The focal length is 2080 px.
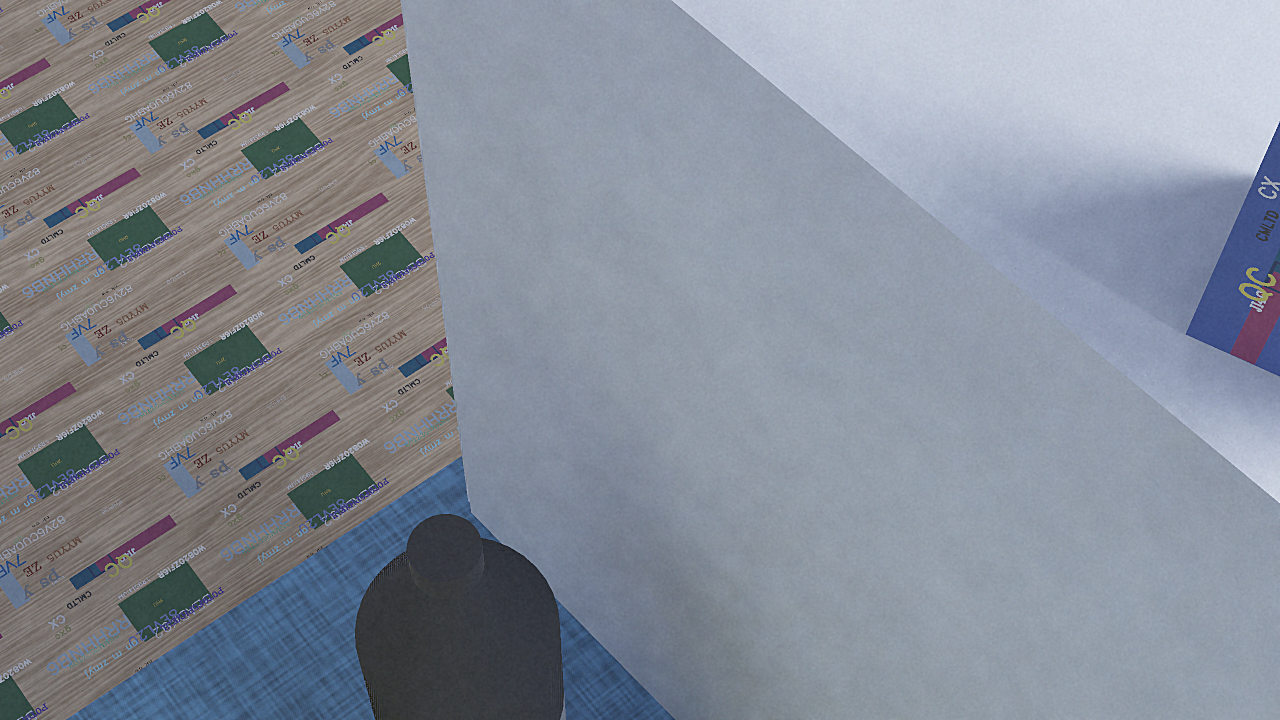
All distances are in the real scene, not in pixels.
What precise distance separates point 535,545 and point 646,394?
0.28 m

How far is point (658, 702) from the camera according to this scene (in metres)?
1.12

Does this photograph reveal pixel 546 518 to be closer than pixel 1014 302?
No

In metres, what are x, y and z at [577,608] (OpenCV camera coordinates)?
(-0.034, 0.136, 1.132)

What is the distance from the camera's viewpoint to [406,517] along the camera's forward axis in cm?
117.8

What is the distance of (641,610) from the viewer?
1.04 metres

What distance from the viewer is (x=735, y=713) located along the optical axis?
3.376 feet

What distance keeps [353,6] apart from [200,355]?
476 mm

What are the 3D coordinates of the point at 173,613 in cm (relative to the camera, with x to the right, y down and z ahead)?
(-43.9, 23.8, 195.2)

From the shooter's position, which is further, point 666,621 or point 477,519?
point 477,519

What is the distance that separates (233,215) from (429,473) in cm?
37.9

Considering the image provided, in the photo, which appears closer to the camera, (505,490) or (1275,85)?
(1275,85)

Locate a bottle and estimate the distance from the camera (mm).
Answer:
(460, 631), 844 mm

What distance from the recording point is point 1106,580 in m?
0.65

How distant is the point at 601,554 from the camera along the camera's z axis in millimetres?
1040

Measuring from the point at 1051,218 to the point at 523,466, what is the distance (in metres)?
0.49

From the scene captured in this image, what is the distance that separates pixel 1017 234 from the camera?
0.60 m

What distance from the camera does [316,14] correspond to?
2331mm
